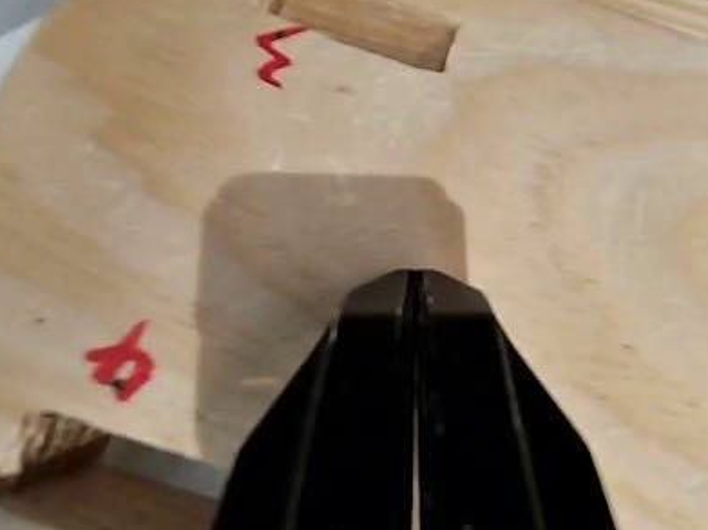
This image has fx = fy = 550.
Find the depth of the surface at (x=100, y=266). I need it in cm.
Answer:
Its depth is about 10.1 centimeters.
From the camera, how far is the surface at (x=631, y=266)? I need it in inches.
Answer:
Estimated at 4.1 inches.
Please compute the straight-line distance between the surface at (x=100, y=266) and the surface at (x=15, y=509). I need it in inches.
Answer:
~1.5 inches
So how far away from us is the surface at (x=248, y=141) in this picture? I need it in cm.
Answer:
The surface at (x=248, y=141) sits about 11.1 centimeters away.
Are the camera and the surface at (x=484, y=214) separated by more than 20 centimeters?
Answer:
No.
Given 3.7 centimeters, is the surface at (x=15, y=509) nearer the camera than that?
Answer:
No.
